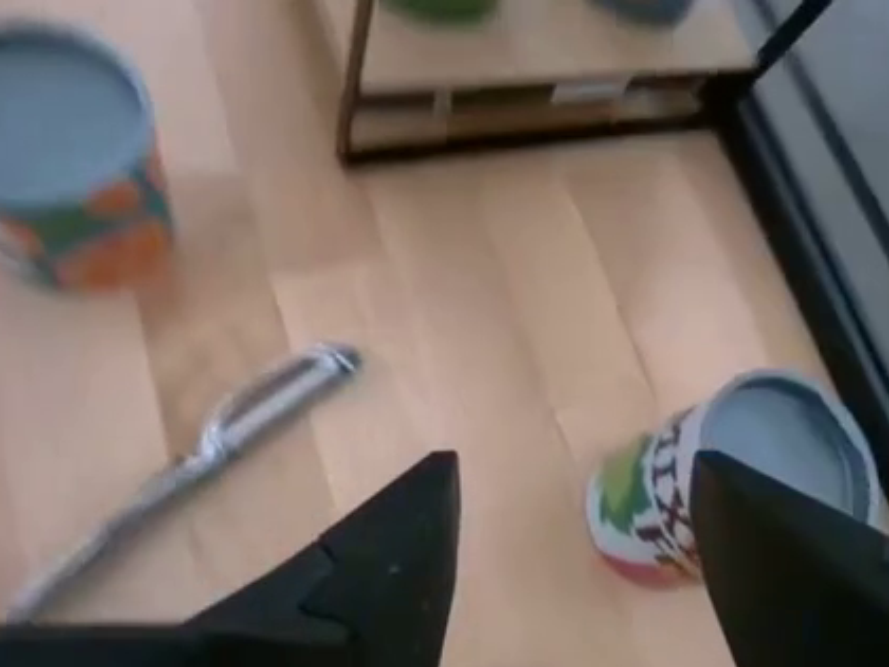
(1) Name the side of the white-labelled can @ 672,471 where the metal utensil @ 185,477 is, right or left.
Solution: left
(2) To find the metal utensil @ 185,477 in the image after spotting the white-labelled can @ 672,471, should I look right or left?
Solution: left
